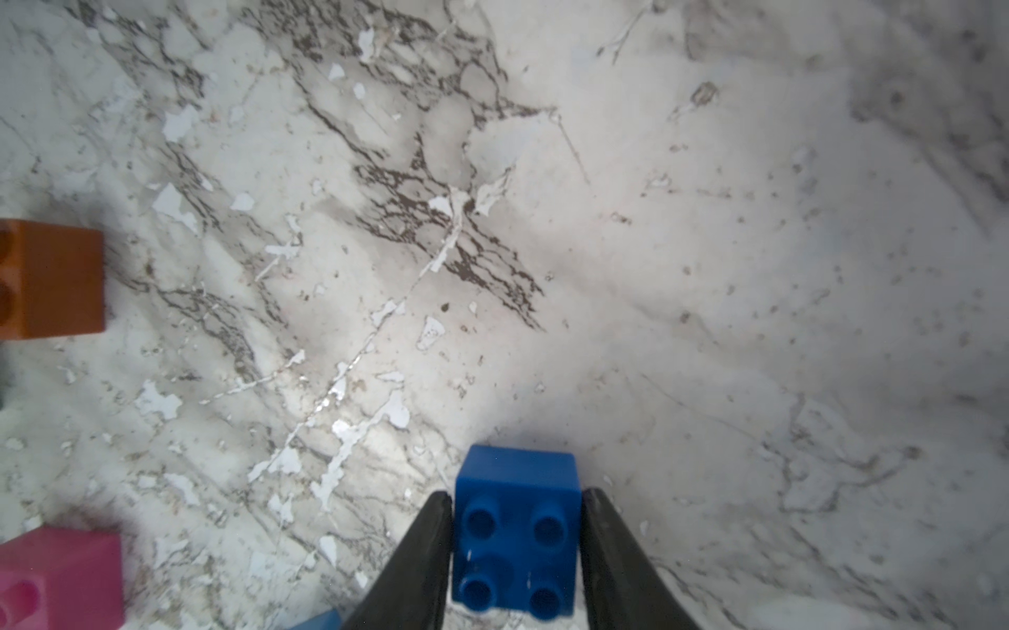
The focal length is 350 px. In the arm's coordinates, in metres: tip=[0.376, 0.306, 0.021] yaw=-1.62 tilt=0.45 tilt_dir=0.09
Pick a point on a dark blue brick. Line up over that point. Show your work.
Dark blue brick: pixel (516, 544)
Spot straight below the gripper: (509, 515)
Gap right in the image ≈ 0.002 m
Gap up in the image ≈ -0.001 m
Image right, in the arm's axes = (cos(yaw), sin(yaw)) = (cos(-1.62), sin(-1.62)) = (-0.049, -0.999)
Image up, in the arm's axes = (-sin(yaw), cos(yaw)) = (0.999, -0.049)
Move = gap right * image right + gap up * image up = 0.002 * (-0.049, -0.999) + (-0.001) * (0.999, -0.049) = (-0.001, -0.002) m
Goal = tip + move = (0.376, 0.306) + (-0.001, -0.002) = (0.375, 0.304) m
Length of the move = sqrt((-0.001)^2 + (-0.002)^2) = 0.002 m
Lined up before the move (within 0.02 m)? 0.002 < 0.02, so yes
